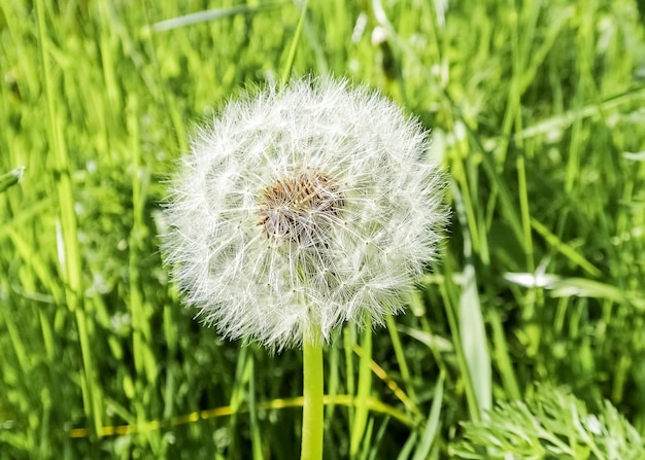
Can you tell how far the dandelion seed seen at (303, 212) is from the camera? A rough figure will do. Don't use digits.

eight inches

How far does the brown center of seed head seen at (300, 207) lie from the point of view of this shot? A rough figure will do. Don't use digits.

eight inches

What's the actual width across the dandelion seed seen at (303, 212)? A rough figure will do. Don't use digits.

two inches

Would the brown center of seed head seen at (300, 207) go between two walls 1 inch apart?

yes

